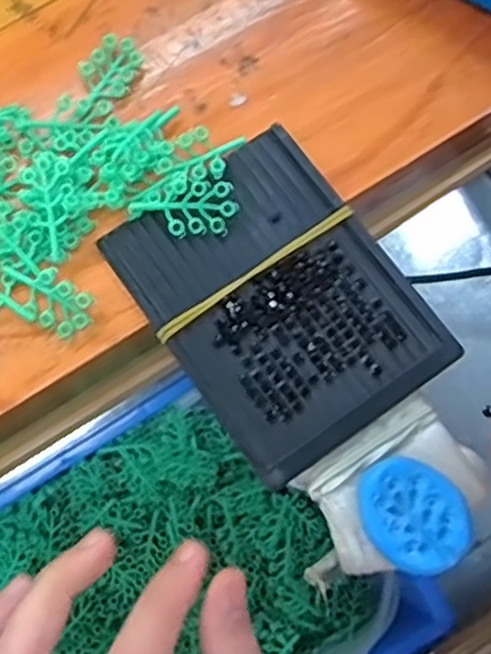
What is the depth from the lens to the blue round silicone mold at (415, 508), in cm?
25.0
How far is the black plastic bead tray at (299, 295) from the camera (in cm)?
27.2
